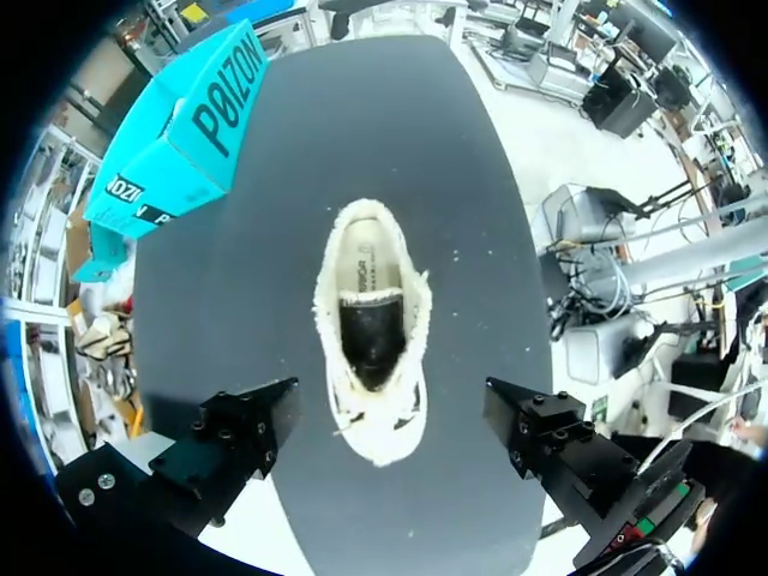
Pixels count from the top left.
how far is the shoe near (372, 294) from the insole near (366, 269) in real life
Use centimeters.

approximately 5.5 cm

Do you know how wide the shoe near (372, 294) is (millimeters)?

approximately 79 mm

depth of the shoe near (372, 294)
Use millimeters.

approximately 202 mm

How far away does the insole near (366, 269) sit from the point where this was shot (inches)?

approximately 9.8 in

